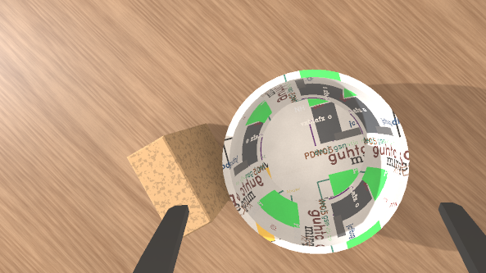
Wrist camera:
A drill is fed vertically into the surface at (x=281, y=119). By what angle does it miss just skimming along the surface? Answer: 90°
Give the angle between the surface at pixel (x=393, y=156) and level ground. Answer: 82°
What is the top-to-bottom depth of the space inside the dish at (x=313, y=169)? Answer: 4.3cm
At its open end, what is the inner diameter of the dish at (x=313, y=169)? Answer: 9.7cm
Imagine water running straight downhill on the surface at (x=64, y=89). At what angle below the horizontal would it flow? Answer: 0°
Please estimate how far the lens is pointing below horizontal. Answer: 76°
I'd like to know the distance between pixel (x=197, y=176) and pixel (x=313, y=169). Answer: 8.6cm
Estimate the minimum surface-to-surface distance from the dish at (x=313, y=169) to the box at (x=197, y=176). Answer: 0.5cm
